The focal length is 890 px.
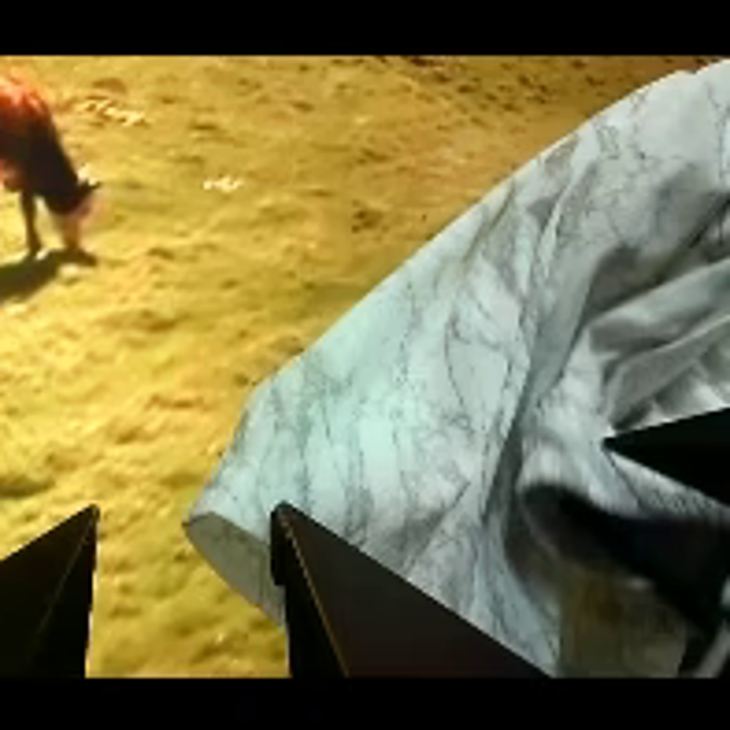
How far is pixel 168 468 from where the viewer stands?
0.328 meters

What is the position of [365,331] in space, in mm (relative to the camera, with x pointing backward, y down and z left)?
(-331, -12, 0)

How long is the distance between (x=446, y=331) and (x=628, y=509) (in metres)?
0.097

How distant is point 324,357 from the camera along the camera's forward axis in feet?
1.051

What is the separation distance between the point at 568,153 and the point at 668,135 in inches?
1.50

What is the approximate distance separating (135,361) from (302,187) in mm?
95

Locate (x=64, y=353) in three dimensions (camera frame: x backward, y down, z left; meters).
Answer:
(-0.307, -0.004, 0.105)

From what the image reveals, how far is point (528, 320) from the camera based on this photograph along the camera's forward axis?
339mm

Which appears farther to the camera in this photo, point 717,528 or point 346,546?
point 717,528

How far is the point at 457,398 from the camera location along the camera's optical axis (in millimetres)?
328

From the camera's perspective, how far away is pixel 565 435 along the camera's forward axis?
0.341 meters

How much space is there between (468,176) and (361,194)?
53 millimetres

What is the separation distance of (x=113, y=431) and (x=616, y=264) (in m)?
0.199

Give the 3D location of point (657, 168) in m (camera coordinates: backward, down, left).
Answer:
(-0.337, -0.073, -0.108)

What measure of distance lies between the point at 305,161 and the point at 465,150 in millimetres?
76

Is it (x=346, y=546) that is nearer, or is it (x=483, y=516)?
(x=346, y=546)

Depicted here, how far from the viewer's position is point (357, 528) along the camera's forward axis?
0.962 feet

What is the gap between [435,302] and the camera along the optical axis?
0.349 m

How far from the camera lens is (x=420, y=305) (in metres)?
0.346

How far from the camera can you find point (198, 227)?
329 mm

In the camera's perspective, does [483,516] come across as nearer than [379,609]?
No
